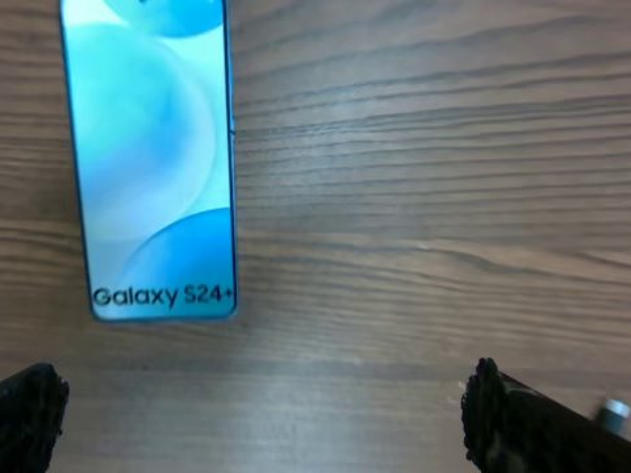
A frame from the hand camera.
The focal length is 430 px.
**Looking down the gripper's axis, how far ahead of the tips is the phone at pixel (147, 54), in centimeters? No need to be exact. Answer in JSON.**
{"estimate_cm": 14}

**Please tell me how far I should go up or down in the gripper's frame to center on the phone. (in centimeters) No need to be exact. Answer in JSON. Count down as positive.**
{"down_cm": -6}

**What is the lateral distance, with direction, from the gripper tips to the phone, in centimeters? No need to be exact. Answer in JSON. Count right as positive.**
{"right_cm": -6}

